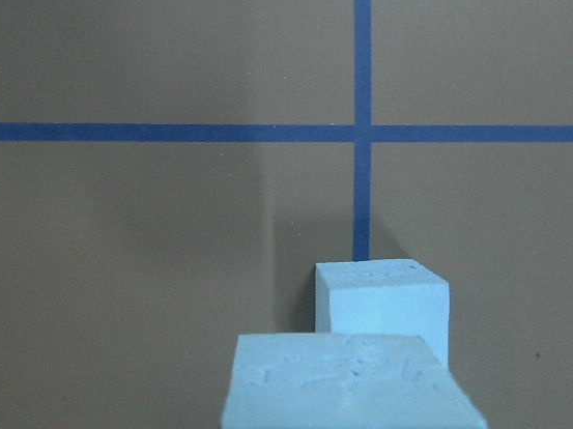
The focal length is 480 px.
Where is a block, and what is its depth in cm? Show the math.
Position in the image: (294, 381)
Edges: (231, 381), (454, 381)
Span in the image = 454 - 231 = 223 px
Real span ≈ 6.4 cm
Depth = focal length · real span / span in the image = 480 · 6.4 / 223 = 13.8 cm
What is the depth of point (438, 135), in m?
0.283
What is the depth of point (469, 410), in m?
0.125
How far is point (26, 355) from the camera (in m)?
0.270
